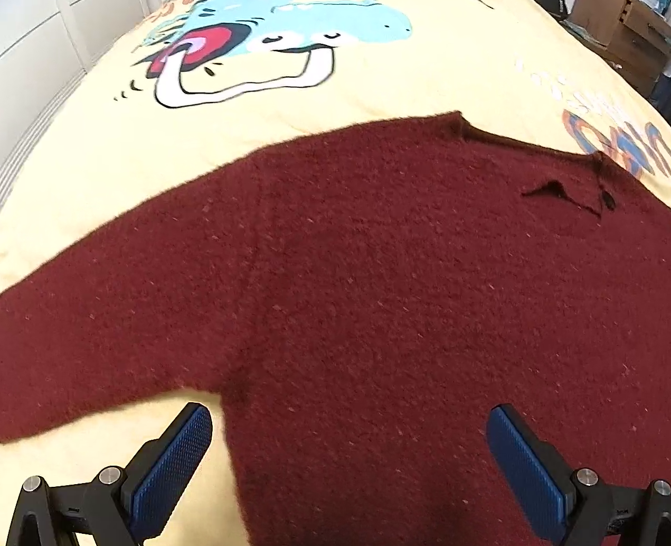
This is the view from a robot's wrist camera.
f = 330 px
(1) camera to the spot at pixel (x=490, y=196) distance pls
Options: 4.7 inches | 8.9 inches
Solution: 8.9 inches
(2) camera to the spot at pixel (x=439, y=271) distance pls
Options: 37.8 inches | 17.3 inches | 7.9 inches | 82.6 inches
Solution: 7.9 inches
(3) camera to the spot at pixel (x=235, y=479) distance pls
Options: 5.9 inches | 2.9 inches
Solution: 5.9 inches
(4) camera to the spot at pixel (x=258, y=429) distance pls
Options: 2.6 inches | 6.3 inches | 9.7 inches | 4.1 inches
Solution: 6.3 inches
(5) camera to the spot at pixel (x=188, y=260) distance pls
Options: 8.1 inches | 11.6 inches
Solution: 8.1 inches
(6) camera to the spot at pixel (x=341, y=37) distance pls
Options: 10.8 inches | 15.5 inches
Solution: 15.5 inches
